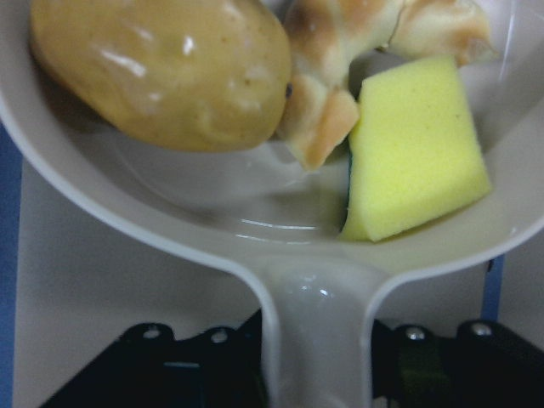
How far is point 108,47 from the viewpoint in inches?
4.88

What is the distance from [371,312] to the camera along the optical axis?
0.376 feet

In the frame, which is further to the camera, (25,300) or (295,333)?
(25,300)

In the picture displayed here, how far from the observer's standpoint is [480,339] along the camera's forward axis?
0.099m

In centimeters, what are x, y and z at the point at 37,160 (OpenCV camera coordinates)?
(-7.6, -1.3, 12.5)

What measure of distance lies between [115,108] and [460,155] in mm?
133

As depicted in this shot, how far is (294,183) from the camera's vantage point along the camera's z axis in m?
0.188

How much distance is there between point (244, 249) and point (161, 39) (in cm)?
8.5

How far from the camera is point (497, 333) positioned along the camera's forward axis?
101 mm

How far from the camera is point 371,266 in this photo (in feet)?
0.439

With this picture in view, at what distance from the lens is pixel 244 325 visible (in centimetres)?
11.4

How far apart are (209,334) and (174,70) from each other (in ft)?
0.265

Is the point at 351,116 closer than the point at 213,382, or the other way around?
the point at 213,382

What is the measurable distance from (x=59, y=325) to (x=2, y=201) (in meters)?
0.061

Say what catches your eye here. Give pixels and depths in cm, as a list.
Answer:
- dustpan handle [314, 336]: 11.3 cm
- sponge [416, 149]: 16.3 cm

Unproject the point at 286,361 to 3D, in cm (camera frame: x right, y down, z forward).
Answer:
(0.2, 4.3, 10.7)

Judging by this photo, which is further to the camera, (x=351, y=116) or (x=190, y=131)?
(x=351, y=116)

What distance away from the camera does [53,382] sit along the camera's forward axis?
0.599 feet
